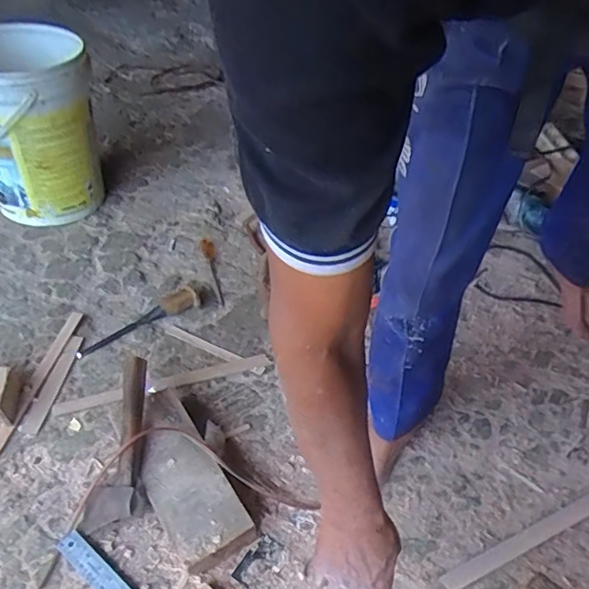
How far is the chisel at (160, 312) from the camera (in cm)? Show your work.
Opposite edges: (77, 352), (203, 297)
Real size ≈ 28.9 cm
Size in pixels = √((203 - 77)² + (352 - 297)²) = 137 px
Focal length ≈ 550 px
Distance = focal length · real size / size in pixels = 550 · 28.9 / 137 = 116.0 cm
